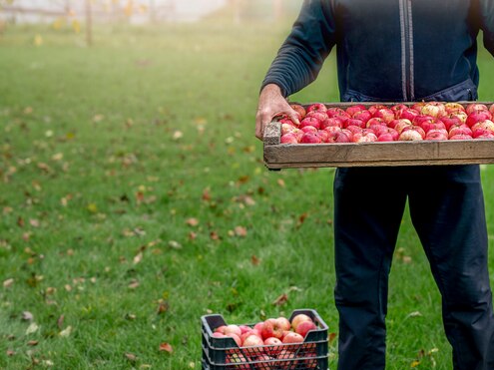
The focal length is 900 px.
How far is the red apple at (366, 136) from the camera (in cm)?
319.5
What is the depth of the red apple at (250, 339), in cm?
410.5
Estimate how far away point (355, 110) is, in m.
3.518
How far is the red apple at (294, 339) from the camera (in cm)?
404.3
